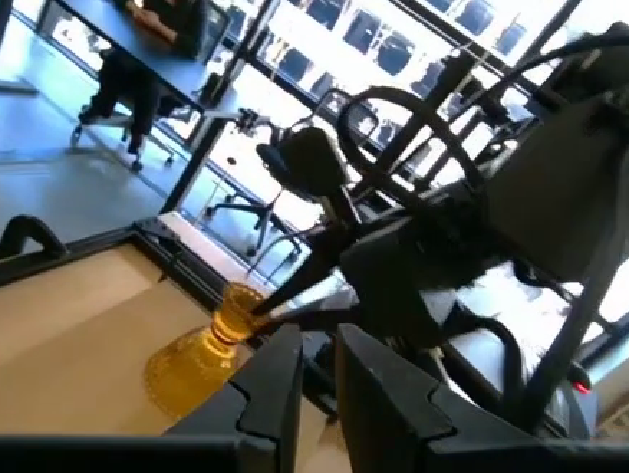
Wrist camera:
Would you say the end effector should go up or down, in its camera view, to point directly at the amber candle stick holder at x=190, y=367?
down

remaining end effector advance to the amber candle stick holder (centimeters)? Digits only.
18.1

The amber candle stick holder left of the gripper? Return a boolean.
True

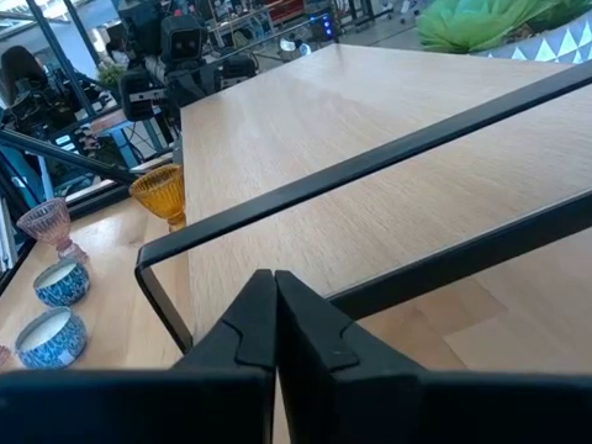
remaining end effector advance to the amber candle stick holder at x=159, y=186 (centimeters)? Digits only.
35.2

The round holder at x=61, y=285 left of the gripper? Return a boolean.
True

